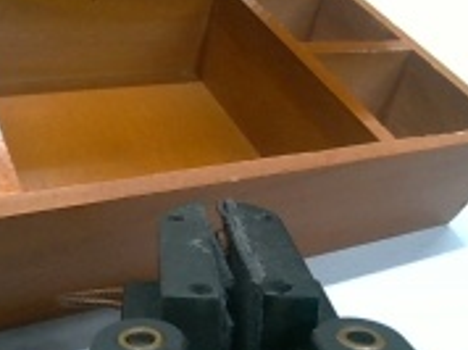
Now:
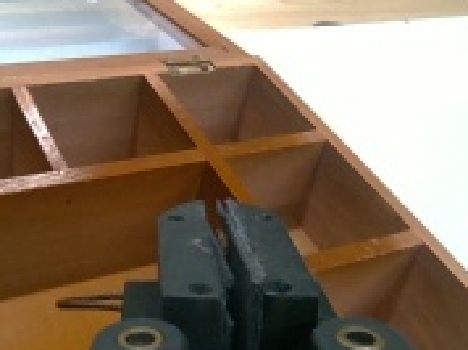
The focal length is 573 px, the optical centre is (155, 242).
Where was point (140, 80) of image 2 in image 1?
out of view
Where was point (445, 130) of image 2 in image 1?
[439, 23]
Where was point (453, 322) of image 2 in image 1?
[437, 117]
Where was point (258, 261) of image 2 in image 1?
on the gripper
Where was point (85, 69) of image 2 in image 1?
out of view
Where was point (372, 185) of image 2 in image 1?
[367, 9]
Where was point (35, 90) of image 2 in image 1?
out of view
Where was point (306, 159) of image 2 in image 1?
out of view
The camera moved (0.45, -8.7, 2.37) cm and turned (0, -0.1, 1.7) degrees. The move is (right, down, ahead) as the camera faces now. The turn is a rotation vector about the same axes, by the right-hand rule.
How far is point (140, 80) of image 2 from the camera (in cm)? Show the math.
Match in image 1: out of view, so can't triangulate
Depth by eye: about 27.0 cm
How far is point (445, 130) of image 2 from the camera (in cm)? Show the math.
Match in image 1: (439, 23)
Lens distortion: small
Without the rotation = (439, 23) rotated by (0, 0.1, -1.7) degrees = (434, 14)
Shift in y = 14 - 130 = -116 px
Pixels from centre = 14 - 242 = -228 px
Depth = (focal length * move down - pixels from centre * move ahead) / shift = (573 * (-8.7) - (-228) * 2.37) / (-116) = (-4985.1 - (-540.36)) / (-116) = -4444.74 / (-116) = 38.3 cm
